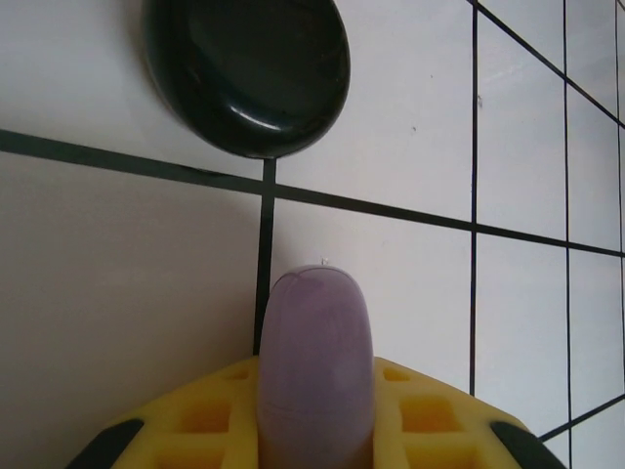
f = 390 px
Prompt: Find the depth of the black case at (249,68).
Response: 3.1 inches.

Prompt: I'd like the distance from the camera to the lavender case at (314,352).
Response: 2.4 inches.

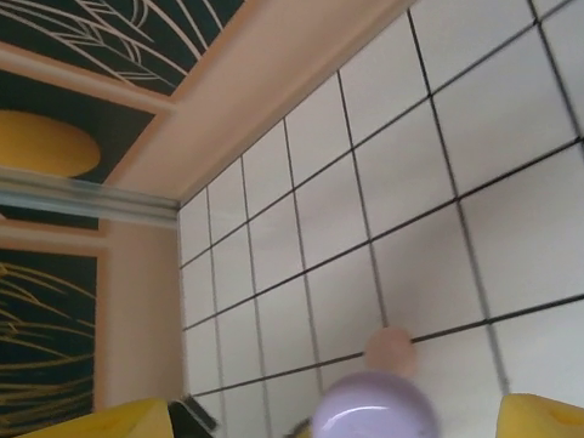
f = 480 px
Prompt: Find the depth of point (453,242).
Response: 14.8 inches.

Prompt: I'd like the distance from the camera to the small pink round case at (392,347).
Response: 15.3 inches.

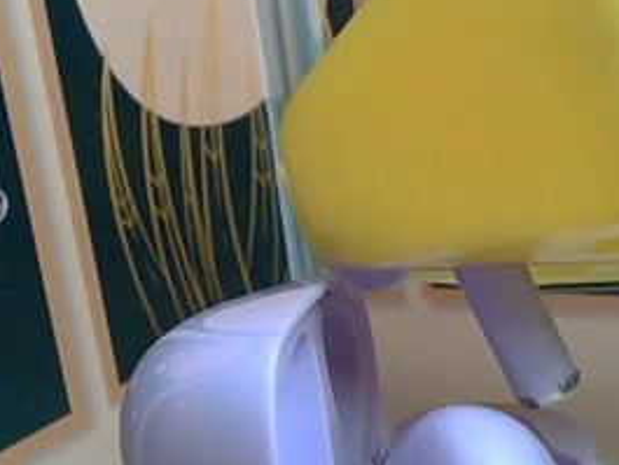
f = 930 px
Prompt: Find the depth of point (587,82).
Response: 2.5 inches.

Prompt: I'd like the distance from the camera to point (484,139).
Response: 2.7 inches.

